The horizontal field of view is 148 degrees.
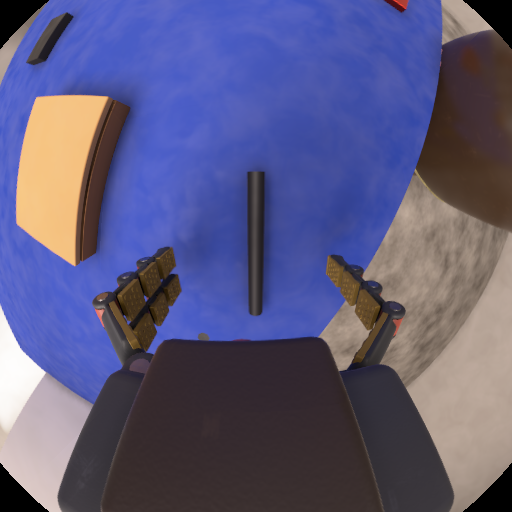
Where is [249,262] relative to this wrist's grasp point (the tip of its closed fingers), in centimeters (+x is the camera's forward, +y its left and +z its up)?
(2.5, 0.3, 0.3)

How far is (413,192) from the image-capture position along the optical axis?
959 mm

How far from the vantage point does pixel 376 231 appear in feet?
0.648

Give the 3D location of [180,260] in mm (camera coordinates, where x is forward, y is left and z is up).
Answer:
(204, 82, -5)

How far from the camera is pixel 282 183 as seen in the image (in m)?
0.178

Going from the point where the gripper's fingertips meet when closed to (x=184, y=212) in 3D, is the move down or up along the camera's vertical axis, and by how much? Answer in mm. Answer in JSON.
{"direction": "up", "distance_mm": 53}

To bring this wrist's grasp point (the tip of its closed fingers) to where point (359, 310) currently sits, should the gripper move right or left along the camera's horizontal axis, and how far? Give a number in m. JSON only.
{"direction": "right", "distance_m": 0.069}

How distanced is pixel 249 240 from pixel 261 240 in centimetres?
1.1

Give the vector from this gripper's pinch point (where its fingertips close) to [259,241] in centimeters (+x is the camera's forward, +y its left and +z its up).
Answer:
(1.5, -0.7, 2.3)

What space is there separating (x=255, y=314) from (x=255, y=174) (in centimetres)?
14.5

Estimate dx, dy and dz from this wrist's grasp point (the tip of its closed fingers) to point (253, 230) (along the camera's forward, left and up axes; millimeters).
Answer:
(10, -2, 33)

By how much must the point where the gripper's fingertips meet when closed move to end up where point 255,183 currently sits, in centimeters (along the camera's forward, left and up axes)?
(-0.6, -0.3, 7.2)

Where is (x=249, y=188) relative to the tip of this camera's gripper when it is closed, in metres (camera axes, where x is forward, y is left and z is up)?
(-0.002, 0.002, 0.069)

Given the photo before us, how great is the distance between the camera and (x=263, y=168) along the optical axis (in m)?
0.172

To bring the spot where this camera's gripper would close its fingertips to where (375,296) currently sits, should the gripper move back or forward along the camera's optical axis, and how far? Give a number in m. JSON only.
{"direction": "back", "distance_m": 0.066}

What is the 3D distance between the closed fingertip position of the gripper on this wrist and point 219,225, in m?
0.056

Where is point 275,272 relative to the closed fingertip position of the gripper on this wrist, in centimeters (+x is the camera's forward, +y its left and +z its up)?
(4.4, -2.5, -0.8)

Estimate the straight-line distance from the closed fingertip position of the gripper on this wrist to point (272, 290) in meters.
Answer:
0.064

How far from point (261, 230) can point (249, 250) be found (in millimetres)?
23

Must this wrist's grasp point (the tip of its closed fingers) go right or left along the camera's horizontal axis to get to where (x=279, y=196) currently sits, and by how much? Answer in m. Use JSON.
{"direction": "right", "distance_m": 0.026}
